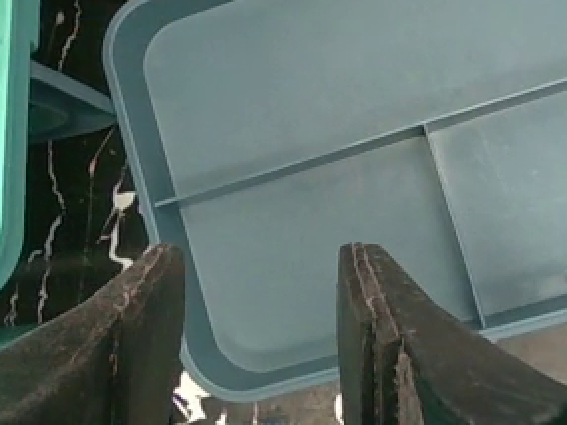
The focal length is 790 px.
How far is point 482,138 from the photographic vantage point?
0.290 meters

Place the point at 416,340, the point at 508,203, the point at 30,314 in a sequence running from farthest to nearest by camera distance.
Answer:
1. the point at 30,314
2. the point at 508,203
3. the point at 416,340

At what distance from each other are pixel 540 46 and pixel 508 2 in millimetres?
20

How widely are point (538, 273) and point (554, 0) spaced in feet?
0.332

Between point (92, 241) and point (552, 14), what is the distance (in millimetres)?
202

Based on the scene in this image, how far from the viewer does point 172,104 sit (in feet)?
1.037

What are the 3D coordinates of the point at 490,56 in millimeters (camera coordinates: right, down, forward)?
(78, -59, 289)

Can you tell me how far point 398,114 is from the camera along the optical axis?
0.297 m

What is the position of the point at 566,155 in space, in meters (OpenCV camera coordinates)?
(0.104, -0.021, 0.284)

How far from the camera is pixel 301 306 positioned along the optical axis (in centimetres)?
30.4

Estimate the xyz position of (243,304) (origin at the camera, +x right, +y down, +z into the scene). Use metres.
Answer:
(-0.015, 0.036, 0.309)

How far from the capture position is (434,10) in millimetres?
294

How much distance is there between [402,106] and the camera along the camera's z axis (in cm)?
29.6

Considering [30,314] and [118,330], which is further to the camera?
[30,314]

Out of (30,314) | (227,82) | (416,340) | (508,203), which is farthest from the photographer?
(30,314)

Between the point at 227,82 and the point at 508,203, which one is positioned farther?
the point at 227,82

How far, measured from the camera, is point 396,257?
0.297 m

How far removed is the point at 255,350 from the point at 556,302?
0.114 meters

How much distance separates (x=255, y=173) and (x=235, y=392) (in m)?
0.081

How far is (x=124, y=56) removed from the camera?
30.0cm

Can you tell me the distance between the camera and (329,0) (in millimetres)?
303

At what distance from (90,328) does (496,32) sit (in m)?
0.231

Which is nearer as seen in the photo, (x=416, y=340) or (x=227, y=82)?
(x=416, y=340)
